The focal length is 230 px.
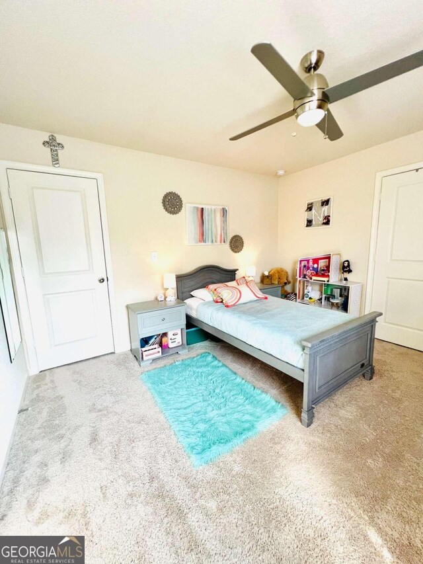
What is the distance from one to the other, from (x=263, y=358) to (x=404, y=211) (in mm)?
2588

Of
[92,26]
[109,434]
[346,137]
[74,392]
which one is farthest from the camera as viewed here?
[346,137]

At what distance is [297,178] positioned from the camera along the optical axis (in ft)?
13.0

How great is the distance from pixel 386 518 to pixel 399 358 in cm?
207

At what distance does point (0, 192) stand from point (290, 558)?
3.44 metres

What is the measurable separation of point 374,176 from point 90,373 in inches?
169

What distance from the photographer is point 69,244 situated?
2635 mm

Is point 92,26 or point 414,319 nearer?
point 92,26

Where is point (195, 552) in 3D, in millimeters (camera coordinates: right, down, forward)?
(-73, 1225, 1046)

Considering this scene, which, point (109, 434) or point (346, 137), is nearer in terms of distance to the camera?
point (109, 434)

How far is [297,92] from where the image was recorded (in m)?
1.42

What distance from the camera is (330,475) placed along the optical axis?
1.37m

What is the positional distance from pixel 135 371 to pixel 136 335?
40 centimetres

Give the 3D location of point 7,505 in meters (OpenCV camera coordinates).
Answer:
(-1.12, 1.23, 1.27)

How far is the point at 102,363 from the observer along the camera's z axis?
2.77 meters

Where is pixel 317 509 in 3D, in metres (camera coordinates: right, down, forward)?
(0.55, 1.18, 1.20)

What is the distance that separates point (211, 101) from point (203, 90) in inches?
5.6

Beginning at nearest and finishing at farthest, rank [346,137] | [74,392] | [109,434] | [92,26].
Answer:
[92,26]
[109,434]
[74,392]
[346,137]

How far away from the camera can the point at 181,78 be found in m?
1.69

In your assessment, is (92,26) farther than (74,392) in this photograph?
No

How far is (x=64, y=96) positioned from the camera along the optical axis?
73.1 inches

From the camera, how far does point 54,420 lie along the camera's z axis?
189cm

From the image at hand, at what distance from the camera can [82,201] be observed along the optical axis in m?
2.66
